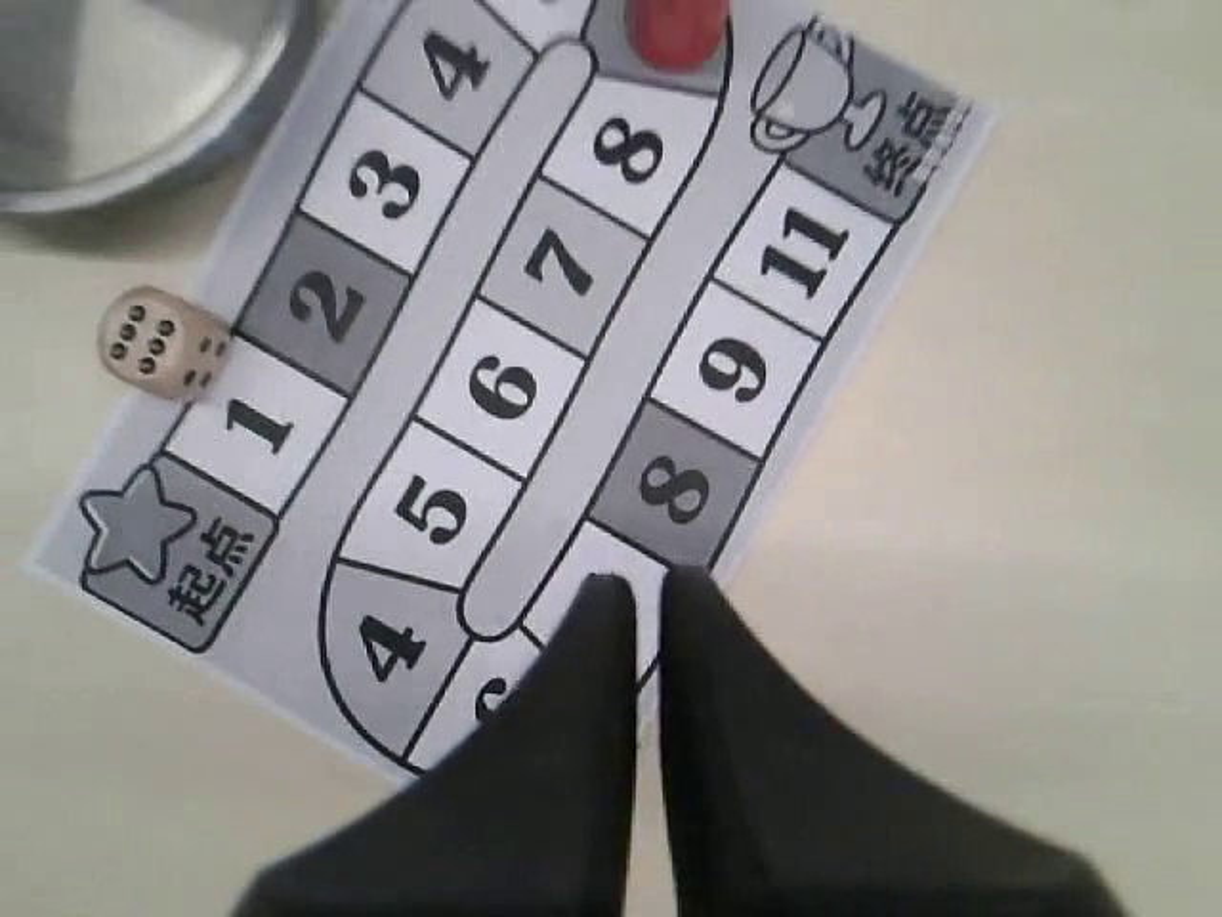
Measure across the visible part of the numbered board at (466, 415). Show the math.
Real size ≈ 25.3 cm
Edge pixels: (294, 717), (664, 70)
Size in the image = √((664 − 294)² + (717 − 70)²) = 745 px
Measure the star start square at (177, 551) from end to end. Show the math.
Real size ≈ 6.2 cm
Edge pixels: (82, 497), (241, 588)
Size in the image = √((241 − 82)² + (588 − 497)²) = 183 px
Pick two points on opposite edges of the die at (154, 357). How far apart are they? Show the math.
Real size ≈ 3.0 cm
Edge pixels: (139, 388), (183, 301)
Size in the image = √((183 − 139)² + (388 − 301)²) = 97 px
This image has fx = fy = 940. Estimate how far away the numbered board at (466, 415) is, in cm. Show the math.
Distance from the camera = focal length × real size / size in the image = 940 × 25.3 / 745 = 31.9 cm
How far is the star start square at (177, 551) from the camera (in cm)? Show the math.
Distance from the camera = focal length × real size / size in the image = 940 × 6.2 / 183 = 31.8 cm
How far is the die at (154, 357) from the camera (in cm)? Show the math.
Distance from the camera = focal length × real size / size in the image = 940 × 3.0 / 97 = 29.1 cm
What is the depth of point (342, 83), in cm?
32.2
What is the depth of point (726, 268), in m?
0.322
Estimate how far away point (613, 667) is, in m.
0.091
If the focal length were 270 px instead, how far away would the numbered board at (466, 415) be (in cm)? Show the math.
Distance from the camera = focal length × real size / size in the image = 270 × 25.3 / 745 = 9.2 cm
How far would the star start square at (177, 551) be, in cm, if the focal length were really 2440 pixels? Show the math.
Distance from the camera = focal length × real size / size in the image = 2440 × 6.2 / 183 = 82.7 cm
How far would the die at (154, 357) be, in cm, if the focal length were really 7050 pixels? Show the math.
Distance from the camera = focal length × real size / size in the image = 7050 × 3.0 / 97 = 218.0 cm
